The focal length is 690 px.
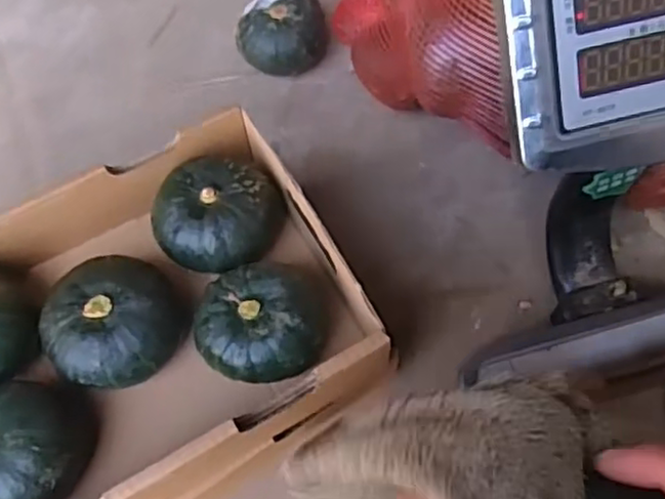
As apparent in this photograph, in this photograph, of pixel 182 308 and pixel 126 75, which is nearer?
pixel 182 308

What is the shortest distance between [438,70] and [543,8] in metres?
0.23

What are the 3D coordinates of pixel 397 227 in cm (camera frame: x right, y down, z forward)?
(6.4, -2.1, 68.4)

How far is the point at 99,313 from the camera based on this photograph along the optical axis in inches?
17.84

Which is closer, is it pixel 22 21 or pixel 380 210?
pixel 380 210

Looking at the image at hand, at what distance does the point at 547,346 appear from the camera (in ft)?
1.75

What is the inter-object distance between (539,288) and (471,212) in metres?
0.10

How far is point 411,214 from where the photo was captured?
2.260 feet

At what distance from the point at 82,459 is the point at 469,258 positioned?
1.265 ft

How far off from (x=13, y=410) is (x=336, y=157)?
0.39 meters

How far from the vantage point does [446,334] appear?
642mm

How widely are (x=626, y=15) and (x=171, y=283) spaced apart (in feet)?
1.08

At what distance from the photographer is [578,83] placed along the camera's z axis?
34.7cm

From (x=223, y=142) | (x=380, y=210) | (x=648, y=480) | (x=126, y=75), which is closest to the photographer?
(x=648, y=480)

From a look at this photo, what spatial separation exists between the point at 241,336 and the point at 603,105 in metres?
0.26

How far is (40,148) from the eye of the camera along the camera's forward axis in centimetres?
75.3

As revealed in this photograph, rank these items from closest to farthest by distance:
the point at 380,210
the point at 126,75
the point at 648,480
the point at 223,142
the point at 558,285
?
the point at 648,480
the point at 223,142
the point at 558,285
the point at 380,210
the point at 126,75

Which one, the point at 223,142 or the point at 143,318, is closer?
the point at 143,318

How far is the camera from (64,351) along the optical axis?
1.484 ft

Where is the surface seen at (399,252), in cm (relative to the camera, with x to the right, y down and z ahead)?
(6.5, 0.3, 67.4)

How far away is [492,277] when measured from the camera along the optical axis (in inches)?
25.84

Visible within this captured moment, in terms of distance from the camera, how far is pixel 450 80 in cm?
56.3

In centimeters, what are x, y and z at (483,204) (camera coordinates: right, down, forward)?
(15.1, -4.5, 68.6)
